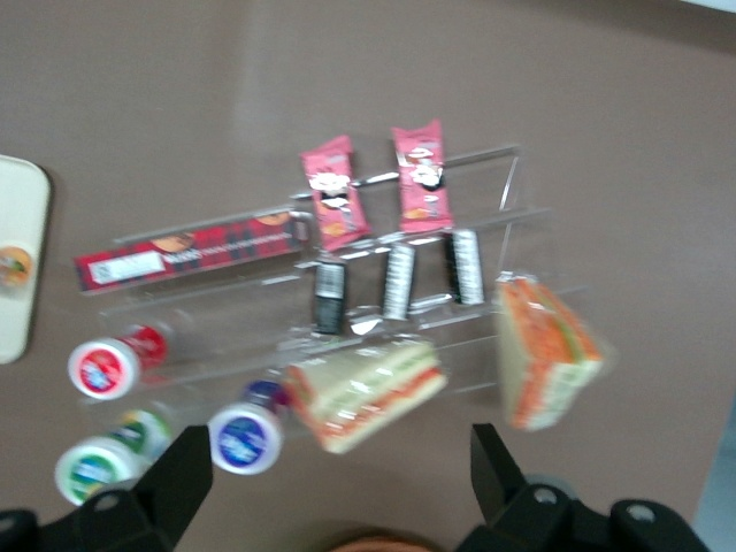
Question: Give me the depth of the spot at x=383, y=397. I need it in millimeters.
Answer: ~374 millimeters.

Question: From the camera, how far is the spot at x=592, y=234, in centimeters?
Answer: ~57.4 centimeters.

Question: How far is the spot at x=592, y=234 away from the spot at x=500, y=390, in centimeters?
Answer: ~23.8 centimeters.

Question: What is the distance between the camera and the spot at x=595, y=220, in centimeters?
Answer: ~57.2 centimeters.

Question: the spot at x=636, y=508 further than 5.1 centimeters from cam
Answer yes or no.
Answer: Yes.

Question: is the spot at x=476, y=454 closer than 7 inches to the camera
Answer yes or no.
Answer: Yes.

